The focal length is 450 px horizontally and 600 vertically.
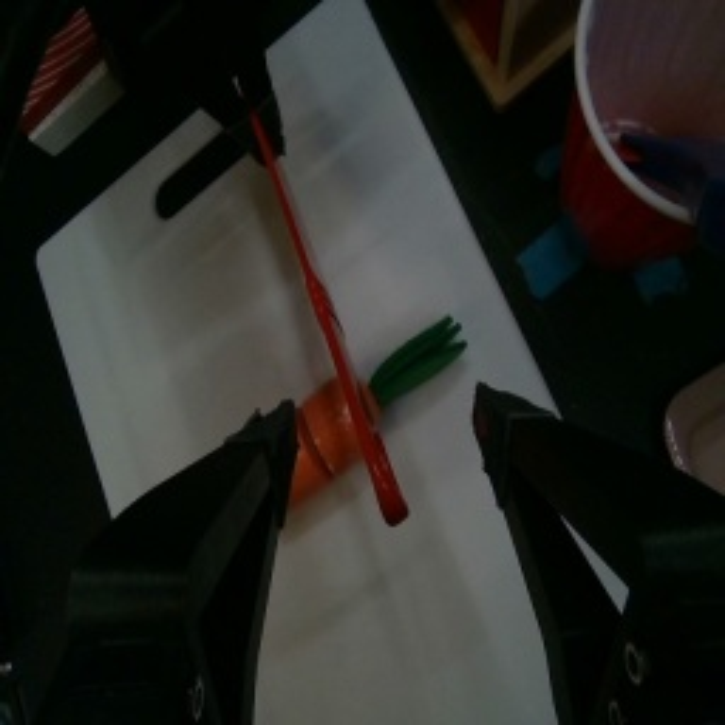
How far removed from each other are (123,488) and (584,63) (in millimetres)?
318

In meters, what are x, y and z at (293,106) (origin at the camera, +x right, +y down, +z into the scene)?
(-0.046, -0.132, 0.303)

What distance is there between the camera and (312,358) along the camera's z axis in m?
0.283

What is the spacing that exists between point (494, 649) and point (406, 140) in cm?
23.5

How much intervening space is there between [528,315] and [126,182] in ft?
0.953

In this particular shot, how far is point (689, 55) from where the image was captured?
0.675 feet

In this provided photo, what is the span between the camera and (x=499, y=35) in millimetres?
243

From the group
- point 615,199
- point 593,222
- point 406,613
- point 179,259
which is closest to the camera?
point 615,199

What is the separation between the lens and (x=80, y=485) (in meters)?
0.310

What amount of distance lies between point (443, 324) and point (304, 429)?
0.087 metres

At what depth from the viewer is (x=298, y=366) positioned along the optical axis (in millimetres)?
284

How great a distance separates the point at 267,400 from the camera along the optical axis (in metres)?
0.286

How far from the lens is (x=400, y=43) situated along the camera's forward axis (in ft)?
0.962

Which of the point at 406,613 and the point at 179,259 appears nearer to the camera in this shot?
the point at 406,613

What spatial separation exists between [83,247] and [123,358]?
7.5cm

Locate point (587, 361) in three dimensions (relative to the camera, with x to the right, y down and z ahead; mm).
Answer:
(130, -1, 254)

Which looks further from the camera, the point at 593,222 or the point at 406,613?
the point at 406,613

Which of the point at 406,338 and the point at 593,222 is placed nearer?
the point at 593,222

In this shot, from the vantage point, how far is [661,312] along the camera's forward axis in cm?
24.9

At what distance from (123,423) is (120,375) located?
0.026 meters

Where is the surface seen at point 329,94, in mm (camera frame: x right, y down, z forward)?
(-21, -136, 298)

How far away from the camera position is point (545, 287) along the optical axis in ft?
0.855

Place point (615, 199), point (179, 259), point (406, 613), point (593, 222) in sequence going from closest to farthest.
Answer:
point (615, 199)
point (593, 222)
point (406, 613)
point (179, 259)
